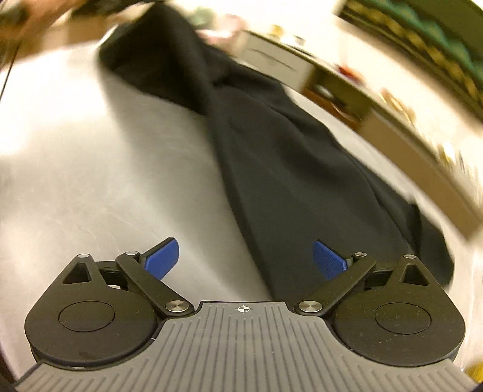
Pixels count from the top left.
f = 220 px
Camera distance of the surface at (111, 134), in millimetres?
223
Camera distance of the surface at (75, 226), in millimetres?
144
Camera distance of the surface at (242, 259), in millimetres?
182
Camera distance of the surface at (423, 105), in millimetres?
1227
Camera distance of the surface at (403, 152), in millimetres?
1215
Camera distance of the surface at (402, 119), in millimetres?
1223
